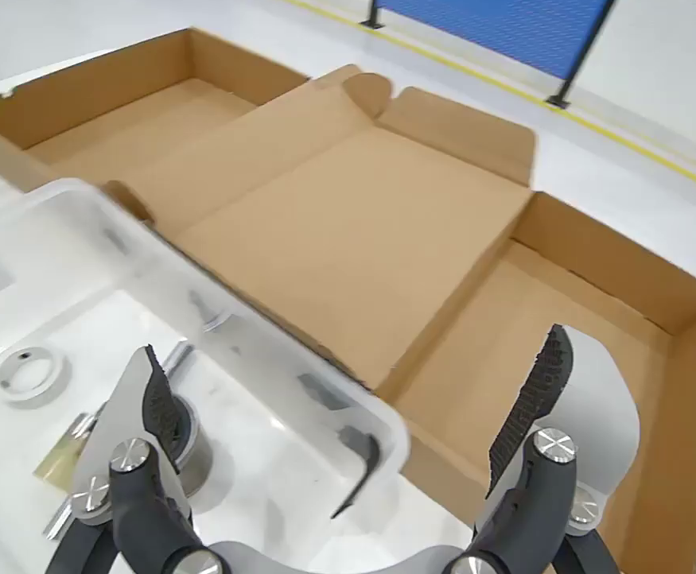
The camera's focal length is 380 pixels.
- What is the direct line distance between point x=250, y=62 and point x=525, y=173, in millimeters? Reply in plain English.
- The Euclidean distance from point x=250, y=62 to point x=525, y=173 measures 385 mm.
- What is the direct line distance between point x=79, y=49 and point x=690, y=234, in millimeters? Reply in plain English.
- The Euclidean distance from point x=79, y=49 to point x=690, y=234 measures 3224 mm.
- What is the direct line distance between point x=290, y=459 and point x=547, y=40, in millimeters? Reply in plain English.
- The Euclidean distance from point x=290, y=459 to point x=547, y=40 measures 2991 mm.
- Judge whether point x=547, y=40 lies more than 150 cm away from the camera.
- Yes
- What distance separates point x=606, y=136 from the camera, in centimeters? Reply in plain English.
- Point x=606, y=136 sits 233.8 cm from the camera.
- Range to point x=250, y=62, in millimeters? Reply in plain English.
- In camera coordinates, point x=250, y=62 has a depth of 545 mm.
